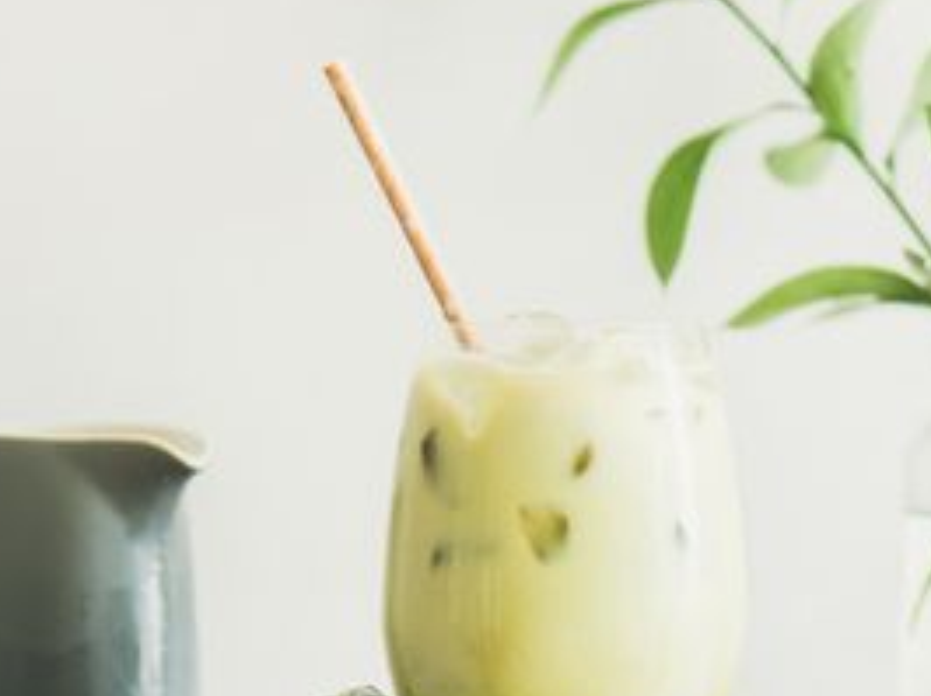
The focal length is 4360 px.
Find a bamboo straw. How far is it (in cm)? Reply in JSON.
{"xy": [400, 201], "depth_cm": 113.8}
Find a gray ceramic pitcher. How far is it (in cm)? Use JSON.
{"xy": [68, 620], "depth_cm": 119.3}
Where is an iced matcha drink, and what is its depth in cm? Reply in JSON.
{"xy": [565, 554], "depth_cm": 110.2}
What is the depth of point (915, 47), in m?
1.362
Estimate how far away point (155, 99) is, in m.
1.359
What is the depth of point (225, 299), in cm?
135.8
